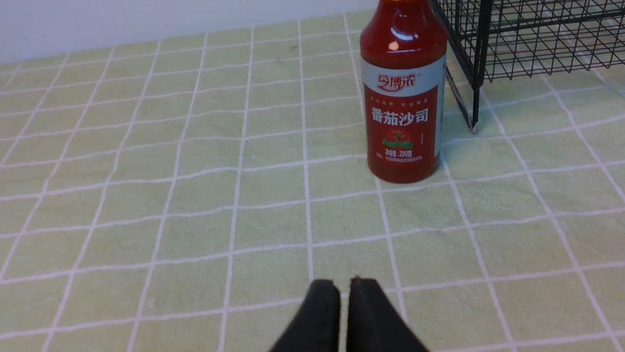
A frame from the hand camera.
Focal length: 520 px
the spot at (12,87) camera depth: 0.51 metres.
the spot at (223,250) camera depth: 0.32 metres.
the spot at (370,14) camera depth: 0.55 metres.
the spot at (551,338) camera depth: 0.25 metres.
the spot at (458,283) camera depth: 0.28 metres.
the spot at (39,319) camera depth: 0.30 metres.
